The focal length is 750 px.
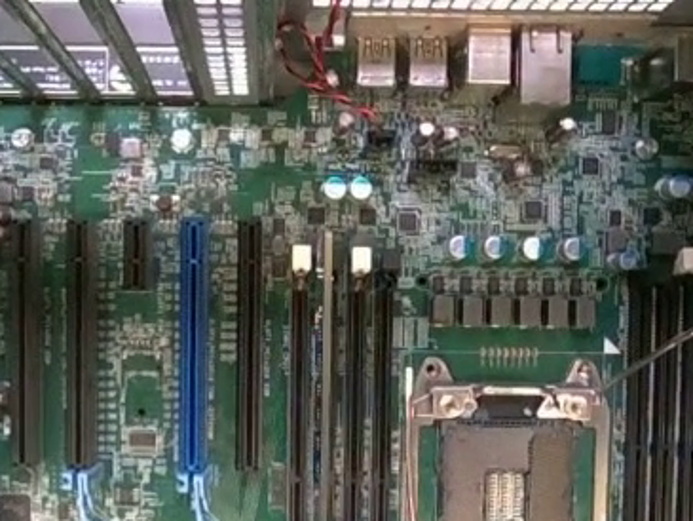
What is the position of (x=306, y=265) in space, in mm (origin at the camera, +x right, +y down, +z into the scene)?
(-14, 2, 258)

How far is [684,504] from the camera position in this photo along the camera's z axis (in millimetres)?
280

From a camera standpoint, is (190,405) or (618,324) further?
(618,324)

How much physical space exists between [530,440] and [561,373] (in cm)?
2.7

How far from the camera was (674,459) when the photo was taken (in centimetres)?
28.4

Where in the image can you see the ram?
[325, 407]

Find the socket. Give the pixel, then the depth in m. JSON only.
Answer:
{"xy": [502, 491], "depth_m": 0.276}

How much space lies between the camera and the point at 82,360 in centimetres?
25.7

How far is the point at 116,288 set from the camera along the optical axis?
0.879 ft

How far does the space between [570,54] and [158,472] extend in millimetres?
202

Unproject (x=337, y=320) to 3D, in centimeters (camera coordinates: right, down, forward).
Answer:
(-0.4, 2.2, 27.3)

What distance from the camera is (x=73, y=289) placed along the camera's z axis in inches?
10.15

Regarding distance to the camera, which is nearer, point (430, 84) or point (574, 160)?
point (430, 84)

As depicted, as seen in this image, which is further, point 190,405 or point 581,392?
point 581,392

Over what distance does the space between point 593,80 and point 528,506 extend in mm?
156

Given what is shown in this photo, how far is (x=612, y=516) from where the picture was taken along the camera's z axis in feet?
0.925

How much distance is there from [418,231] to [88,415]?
0.454 feet

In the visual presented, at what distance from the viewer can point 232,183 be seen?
0.904ft

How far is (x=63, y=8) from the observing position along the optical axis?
19.0 cm
